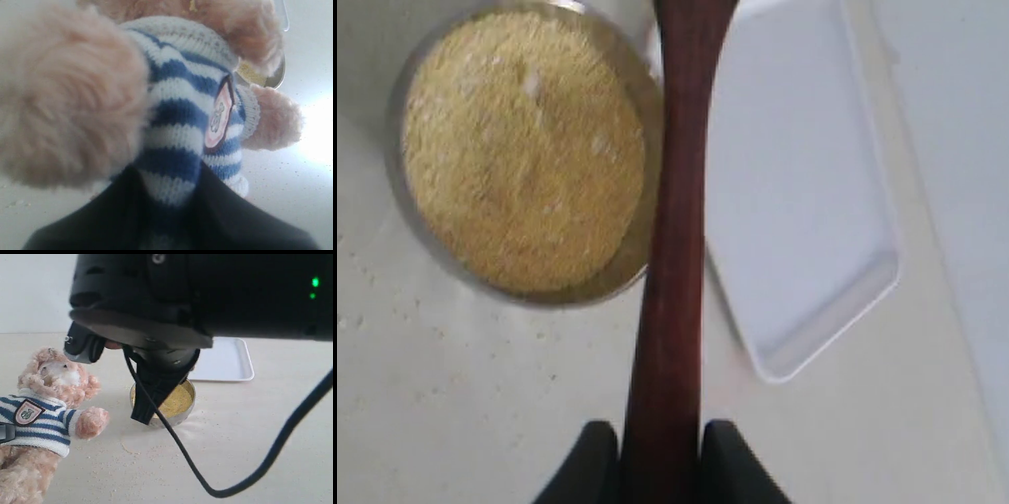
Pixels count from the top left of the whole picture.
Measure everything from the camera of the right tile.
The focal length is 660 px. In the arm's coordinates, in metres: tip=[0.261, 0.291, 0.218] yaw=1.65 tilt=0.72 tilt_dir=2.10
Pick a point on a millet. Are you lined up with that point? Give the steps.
Millet: pixel (523, 146)
Where the gripper would land if lowered straight down: (338, 333)
Offset right in the picture ≈ 0.070 m
Offset up in the picture ≈ 0.086 m
Picture right, in the arm's axes = (cos(yaw), sin(yaw)) = (cos(1.65), sin(1.65)) = (-0.079, 0.997)
Picture up, in the arm's axes = (-sin(yaw), cos(yaw)) = (-0.997, -0.079)
Move = offset right * picture right + offset up * picture up = 0.070 * (-0.079, 0.997) + 0.086 * (-0.997, -0.079) = (-0.091, 0.063) m
Goal = tip + move = (0.261, 0.291) + (-0.091, 0.063) = (0.170, 0.354) m
Length of the move = sqrt((-0.091)^2 + 0.063^2) = 0.111 m
Lined up (within 0.02 m)? 0.111 >= 0.02, so no
